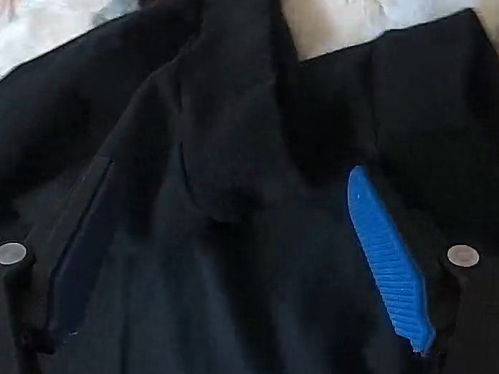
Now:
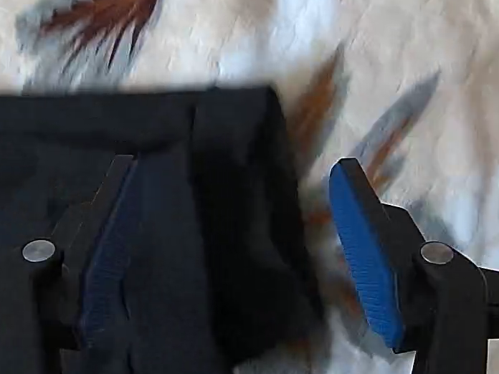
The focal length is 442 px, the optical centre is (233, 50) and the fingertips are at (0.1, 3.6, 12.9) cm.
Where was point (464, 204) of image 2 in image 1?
out of view
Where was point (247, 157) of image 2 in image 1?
[465, 111]
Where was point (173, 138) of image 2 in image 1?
[351, 107]
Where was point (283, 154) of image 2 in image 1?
out of view
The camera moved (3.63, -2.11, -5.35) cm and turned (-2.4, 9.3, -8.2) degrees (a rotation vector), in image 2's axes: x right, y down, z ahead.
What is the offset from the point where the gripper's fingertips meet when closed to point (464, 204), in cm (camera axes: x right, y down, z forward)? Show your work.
In image 1: out of view, so can't triangulate
Estimated depth ≈ 14.2 cm
Right of the camera ≈ 8.7 cm
Down from the camera ≈ 5.8 cm
From the fingertips = (right, down, depth) - fingertips = (8.7, 5.8, 14.2) - (0.1, 3.6, 12.9) = (8.6, 2.2, 1.3) cm
Would closing now pinch that exact spot? no
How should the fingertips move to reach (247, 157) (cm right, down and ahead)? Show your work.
In image 1: (465, 111)
Lens distortion: too large to triangulate
Estimated depth ≈ 16.7 cm
Right of the camera = (x - centre x) * depth / focal length = (247 - 233) * 16.7 / 442 = 0.5 cm
Down from the camera = (y - centre y) * depth / focal length = (157 - 50) * 16.7 / 442 = 4.0 cm
From the fingertips = (right, down, depth) - fingertips = (0.5, 4.0, 16.7) - (0.1, 3.6, 12.9) = (0.4, 0.4, 3.8) cm
Would closing now pinch that exact spot? no
